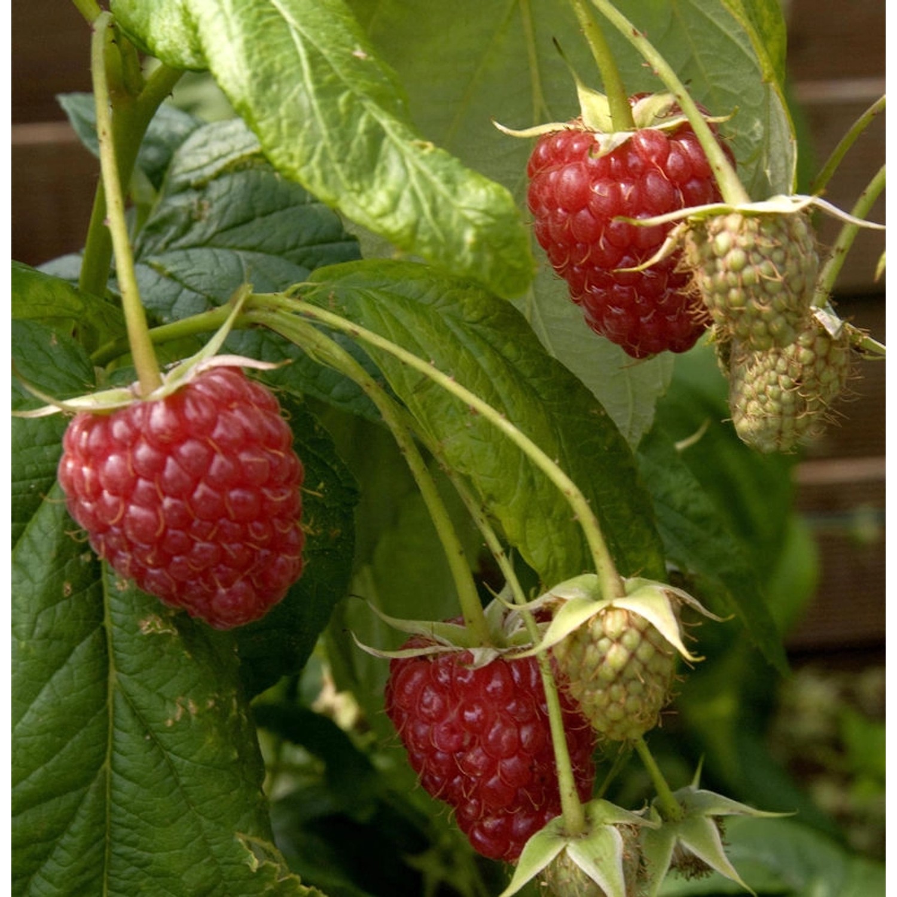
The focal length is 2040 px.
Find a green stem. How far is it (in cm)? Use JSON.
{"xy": [118, 217], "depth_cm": 16.7}
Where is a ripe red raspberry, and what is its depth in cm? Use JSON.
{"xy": [193, 496], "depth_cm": 16.7}
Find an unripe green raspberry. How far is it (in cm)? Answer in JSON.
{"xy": [755, 274], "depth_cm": 16.7}
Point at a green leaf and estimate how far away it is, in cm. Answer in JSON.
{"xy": [513, 393], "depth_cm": 18.3}
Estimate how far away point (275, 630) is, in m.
0.201
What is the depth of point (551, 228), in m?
0.187
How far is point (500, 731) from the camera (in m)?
0.185
